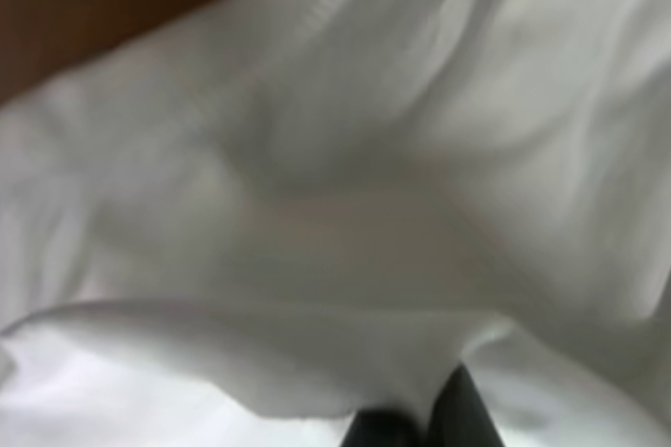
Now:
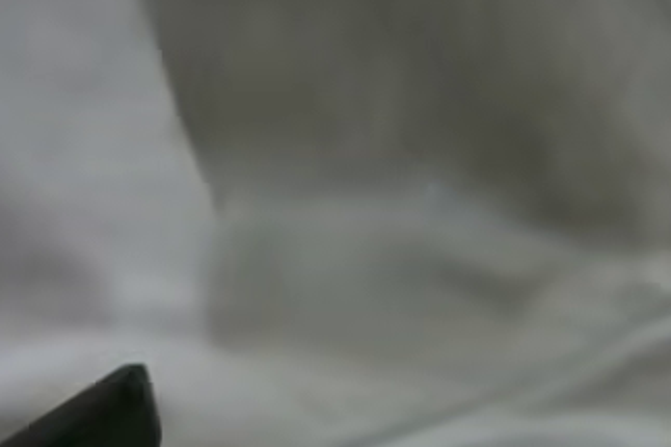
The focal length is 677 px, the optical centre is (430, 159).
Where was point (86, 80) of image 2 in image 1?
out of view
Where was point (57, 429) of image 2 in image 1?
on the gripper
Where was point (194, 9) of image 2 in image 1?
out of view
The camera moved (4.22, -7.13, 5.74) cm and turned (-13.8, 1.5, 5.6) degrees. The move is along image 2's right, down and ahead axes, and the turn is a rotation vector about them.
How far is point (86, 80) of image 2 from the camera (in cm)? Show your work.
In image 1: out of view, so can't triangulate
Depth: about 10.0 cm
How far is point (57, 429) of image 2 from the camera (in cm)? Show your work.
In image 1: it moves with the camera, so can't triangulate
Depth: about 7.3 cm
